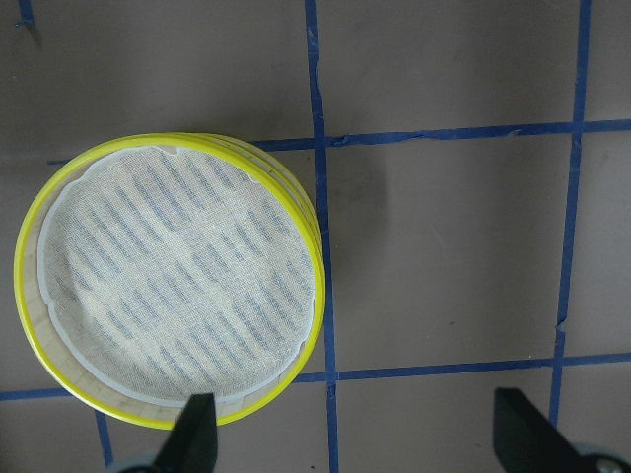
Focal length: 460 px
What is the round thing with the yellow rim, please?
It looks like a round, shallow container with a pale, textured cloth-like piece inside.

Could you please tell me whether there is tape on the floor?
Yes, there is.

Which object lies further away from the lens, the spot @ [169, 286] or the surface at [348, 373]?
The surface at [348, 373].

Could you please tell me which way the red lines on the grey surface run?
The lines are blue, not red, and they run both ways, forming a grid.

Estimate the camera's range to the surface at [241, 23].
About 393 mm.

